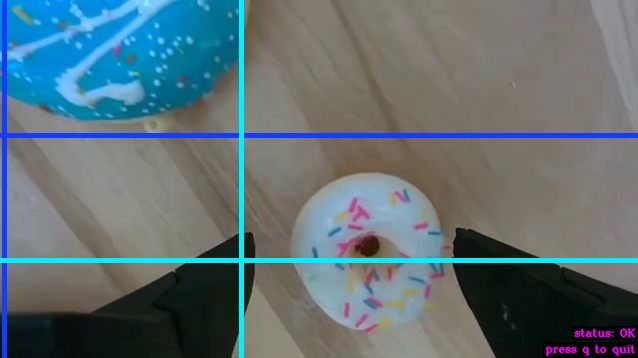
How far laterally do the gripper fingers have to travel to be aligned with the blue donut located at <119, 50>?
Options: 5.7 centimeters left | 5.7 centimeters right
5.7 centimeters left
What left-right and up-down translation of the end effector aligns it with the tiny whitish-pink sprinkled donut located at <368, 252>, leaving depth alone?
0.6 centimeters right / 0.6 centimeters down
